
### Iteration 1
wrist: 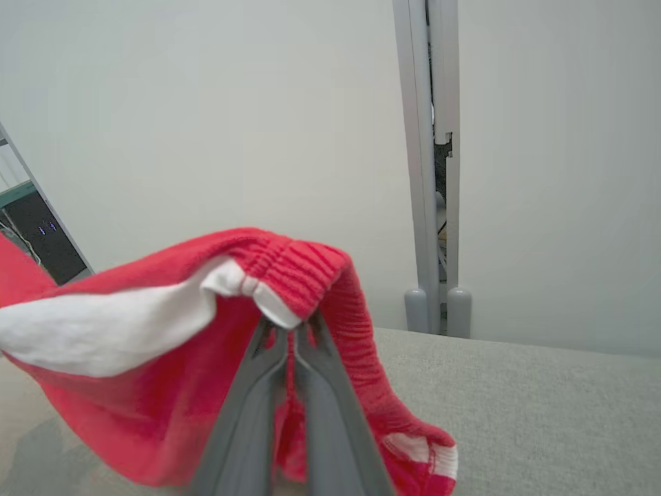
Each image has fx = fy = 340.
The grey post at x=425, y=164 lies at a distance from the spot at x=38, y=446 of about 60.6 cm.
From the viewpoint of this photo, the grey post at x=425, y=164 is 53.1 cm away.

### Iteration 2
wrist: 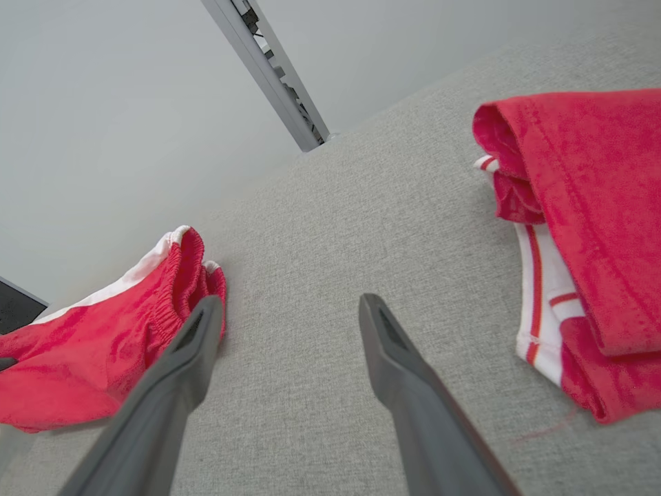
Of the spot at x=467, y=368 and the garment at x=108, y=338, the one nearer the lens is the spot at x=467, y=368.
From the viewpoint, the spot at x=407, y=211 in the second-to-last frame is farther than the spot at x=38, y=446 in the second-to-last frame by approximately 25.9 cm.
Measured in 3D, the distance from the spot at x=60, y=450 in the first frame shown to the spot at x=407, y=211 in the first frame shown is 54.8 cm.
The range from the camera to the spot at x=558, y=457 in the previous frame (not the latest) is 22.6 cm.
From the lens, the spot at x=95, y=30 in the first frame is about 57.2 cm away.
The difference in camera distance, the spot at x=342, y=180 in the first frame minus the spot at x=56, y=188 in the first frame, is -23.1 cm.
